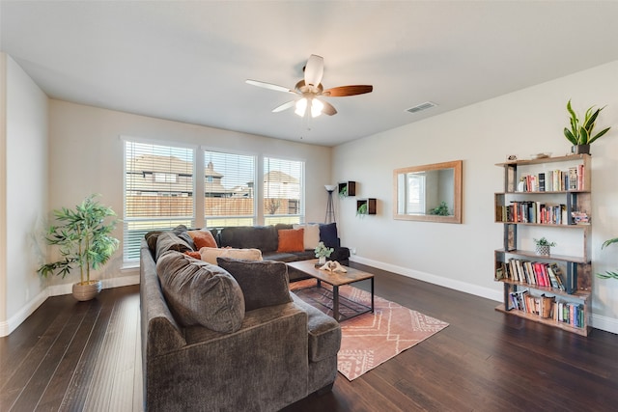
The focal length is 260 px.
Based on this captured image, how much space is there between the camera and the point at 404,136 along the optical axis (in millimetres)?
4695

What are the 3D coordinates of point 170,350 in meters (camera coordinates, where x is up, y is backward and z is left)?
(-0.68, -1.21, 0.65)

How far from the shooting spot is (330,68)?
270cm

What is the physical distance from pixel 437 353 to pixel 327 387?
1108mm

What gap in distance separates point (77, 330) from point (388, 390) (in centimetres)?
300

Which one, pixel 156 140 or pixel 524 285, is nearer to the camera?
pixel 524 285

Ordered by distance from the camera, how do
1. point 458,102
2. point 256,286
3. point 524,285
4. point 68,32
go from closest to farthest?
point 256,286 → point 68,32 → point 524,285 → point 458,102

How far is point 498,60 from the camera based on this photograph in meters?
2.58

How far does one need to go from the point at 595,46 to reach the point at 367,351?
346cm

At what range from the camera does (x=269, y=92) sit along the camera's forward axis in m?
3.30

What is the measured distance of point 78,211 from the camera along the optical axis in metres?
3.33

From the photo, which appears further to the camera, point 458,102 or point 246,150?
point 246,150

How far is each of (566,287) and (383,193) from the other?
114 inches

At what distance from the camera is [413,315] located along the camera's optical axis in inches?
119

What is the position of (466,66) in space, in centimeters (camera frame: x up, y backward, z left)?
(145, -268, -164)

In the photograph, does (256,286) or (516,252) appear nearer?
(256,286)

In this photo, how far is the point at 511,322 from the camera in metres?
2.86

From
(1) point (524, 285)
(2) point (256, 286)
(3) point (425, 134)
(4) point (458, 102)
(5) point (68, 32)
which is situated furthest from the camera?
(3) point (425, 134)

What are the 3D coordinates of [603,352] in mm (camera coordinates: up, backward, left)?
(-1291, -2271, -2585)

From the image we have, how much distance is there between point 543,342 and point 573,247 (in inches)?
46.5

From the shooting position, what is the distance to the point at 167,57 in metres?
2.55

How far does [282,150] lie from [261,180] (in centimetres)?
86

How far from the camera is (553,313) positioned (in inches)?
111
